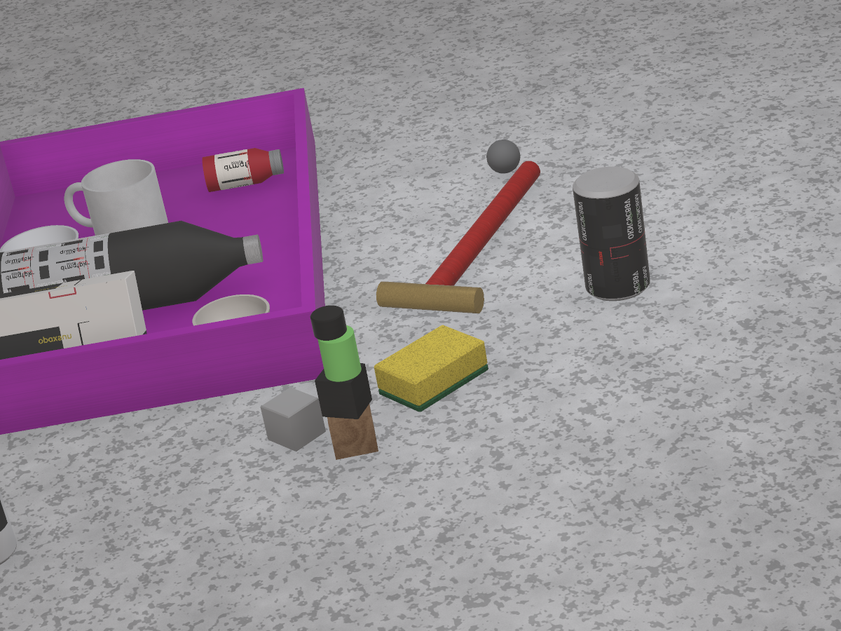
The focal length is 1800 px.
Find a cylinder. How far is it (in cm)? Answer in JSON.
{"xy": [340, 357], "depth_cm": 158.5}
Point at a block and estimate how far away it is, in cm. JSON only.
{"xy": [343, 395], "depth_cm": 160.3}
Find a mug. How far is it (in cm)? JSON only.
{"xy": [119, 197], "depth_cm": 204.5}
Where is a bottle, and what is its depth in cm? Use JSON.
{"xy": [148, 252], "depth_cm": 189.5}
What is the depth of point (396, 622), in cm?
141.2
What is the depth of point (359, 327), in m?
1.845
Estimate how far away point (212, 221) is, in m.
2.123
